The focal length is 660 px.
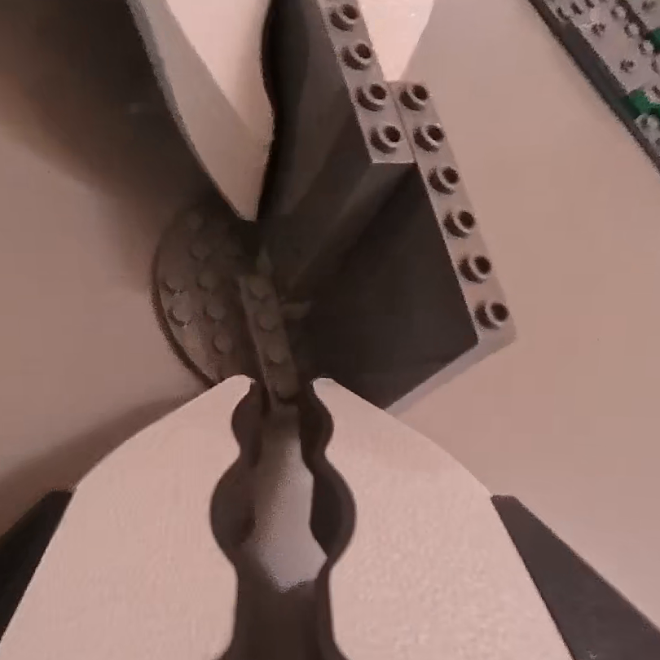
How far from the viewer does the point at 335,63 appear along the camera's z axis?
119mm

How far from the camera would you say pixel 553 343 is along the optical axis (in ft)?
0.635

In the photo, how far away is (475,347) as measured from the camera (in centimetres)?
10.3

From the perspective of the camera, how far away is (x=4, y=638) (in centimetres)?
6.6

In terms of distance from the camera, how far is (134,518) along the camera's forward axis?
0.086m

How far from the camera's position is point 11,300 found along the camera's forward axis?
0.461ft

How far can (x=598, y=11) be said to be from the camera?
0.839 feet

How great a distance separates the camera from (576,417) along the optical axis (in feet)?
0.607

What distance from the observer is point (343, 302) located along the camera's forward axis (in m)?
0.139
